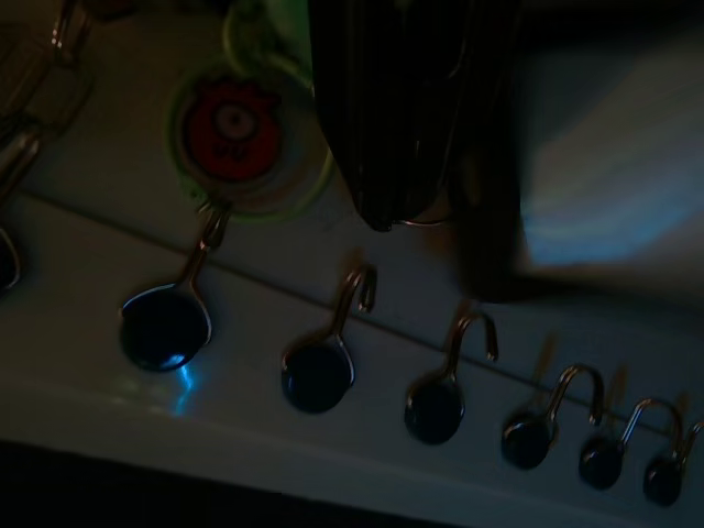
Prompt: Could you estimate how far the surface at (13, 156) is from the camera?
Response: approximately 95 mm

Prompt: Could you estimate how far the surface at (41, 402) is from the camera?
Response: approximately 105 mm

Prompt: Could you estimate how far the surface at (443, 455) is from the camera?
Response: approximately 149 mm

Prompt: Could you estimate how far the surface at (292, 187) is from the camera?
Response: approximately 118 mm

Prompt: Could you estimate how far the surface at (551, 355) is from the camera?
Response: approximately 162 mm

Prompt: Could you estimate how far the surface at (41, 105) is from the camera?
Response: approximately 96 mm

